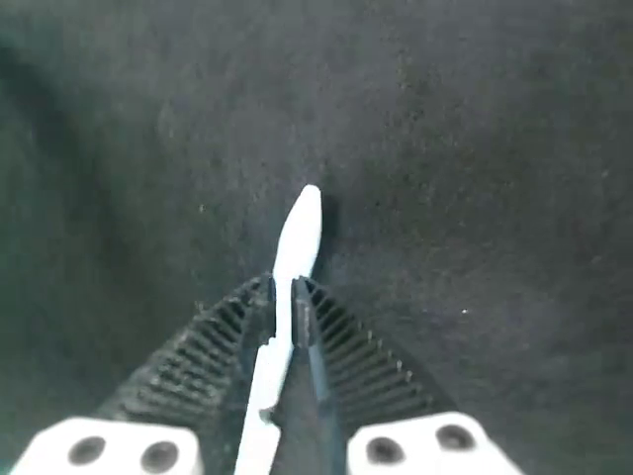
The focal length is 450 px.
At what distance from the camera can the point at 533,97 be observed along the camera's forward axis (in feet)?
0.417

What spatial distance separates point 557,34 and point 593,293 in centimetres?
7.9

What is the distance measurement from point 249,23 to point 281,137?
3.2cm

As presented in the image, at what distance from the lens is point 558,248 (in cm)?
13.9

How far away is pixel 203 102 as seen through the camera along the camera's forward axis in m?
0.133

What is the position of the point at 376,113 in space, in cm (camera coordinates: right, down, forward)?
(2.0, -3.5, 13.1)

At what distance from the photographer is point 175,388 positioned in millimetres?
89

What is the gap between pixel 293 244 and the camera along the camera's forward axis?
13.2cm

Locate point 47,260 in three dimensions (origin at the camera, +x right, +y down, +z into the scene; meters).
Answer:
(-0.088, 0.009, 0.151)

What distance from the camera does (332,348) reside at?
0.101 m

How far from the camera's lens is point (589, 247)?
138mm

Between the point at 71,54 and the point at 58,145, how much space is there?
2.8 cm

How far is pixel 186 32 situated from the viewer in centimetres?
12.8

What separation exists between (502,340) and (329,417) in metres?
0.087

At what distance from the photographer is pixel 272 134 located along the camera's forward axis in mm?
135

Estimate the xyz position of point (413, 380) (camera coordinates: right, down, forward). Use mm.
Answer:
(21, 30, 92)

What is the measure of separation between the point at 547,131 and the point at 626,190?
0.099 ft
